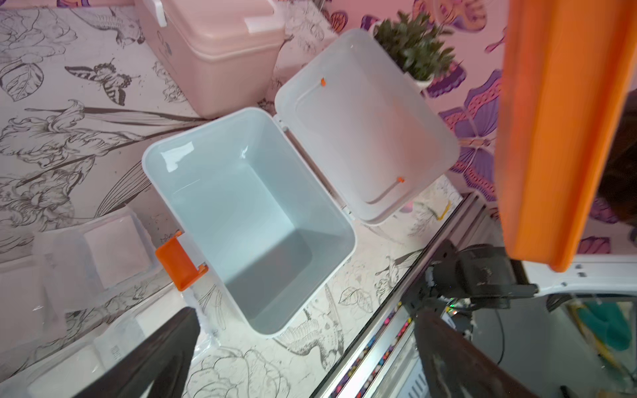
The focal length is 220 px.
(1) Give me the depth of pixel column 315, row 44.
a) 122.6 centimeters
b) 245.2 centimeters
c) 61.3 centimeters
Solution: c) 61.3 centimeters
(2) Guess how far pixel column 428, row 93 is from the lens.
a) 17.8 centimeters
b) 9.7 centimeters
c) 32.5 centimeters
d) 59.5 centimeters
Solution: d) 59.5 centimeters
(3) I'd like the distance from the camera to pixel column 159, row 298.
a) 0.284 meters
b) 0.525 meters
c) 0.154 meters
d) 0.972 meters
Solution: a) 0.284 meters
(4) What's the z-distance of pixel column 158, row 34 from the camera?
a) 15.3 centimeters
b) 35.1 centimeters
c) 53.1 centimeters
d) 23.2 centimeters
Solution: b) 35.1 centimeters
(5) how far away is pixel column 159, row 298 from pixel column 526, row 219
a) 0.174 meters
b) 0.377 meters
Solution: b) 0.377 meters
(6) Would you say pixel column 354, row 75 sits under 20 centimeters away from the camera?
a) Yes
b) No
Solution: b) No
